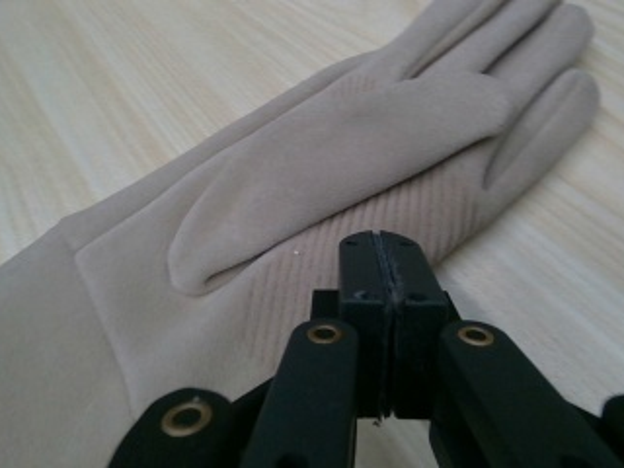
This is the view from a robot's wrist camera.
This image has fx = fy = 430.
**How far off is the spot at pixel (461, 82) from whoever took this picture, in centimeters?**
Roughly 11.4 cm from the viewpoint.

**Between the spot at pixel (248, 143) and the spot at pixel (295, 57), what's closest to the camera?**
It's the spot at pixel (248, 143).

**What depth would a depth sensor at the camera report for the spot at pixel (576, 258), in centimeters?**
11.7 cm or so.

